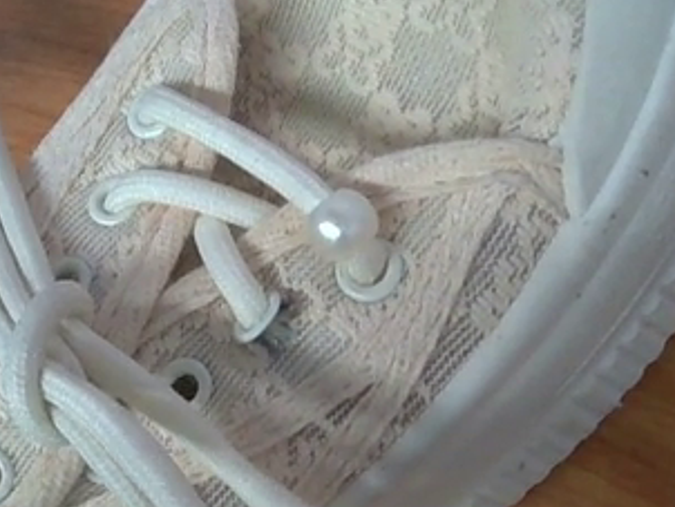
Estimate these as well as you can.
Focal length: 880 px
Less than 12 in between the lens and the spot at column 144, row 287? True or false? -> True.
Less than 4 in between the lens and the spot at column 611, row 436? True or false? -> False.
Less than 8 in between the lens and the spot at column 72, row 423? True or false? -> True.
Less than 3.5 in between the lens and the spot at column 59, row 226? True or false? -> False.
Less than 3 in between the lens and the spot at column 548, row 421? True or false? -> False.
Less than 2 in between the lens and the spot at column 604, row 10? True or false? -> False.
